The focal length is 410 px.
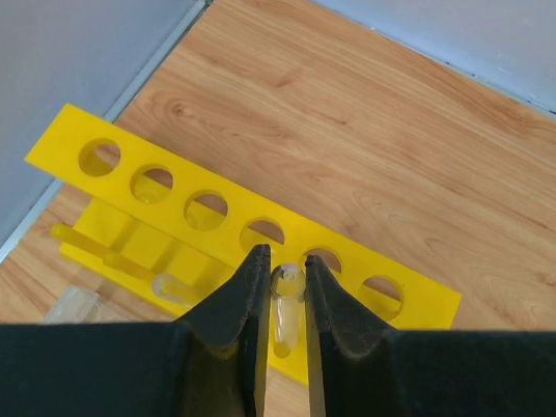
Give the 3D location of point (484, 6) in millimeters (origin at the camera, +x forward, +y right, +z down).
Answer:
(293, 154, -150)

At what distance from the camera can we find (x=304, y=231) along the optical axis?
19.9 centimetres

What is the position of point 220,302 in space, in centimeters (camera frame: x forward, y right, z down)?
(9.6, -1.4, 2.2)

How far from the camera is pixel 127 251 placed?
0.912ft

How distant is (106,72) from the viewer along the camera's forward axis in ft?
1.140

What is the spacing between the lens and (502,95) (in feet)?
1.089

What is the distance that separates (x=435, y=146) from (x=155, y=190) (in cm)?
21.6

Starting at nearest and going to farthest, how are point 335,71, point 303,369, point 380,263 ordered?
point 380,263 → point 303,369 → point 335,71

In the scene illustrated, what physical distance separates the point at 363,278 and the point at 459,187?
160 millimetres

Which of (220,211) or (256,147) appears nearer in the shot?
(220,211)

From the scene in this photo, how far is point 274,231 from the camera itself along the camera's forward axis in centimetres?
28.7

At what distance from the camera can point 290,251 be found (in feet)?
0.644

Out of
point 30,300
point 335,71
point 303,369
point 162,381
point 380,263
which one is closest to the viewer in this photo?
point 162,381

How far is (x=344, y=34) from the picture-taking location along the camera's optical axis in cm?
35.1

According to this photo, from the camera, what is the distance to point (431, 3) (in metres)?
0.315

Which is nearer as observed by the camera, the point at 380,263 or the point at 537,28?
the point at 380,263

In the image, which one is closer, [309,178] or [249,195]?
[249,195]

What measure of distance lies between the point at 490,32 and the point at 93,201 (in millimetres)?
324

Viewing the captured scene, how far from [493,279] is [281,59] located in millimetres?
240

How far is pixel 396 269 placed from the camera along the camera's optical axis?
19.3 centimetres

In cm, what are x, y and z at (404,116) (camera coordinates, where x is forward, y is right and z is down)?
(32.6, 10.2, -7.5)

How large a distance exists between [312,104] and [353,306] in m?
0.258

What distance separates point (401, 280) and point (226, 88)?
0.219m
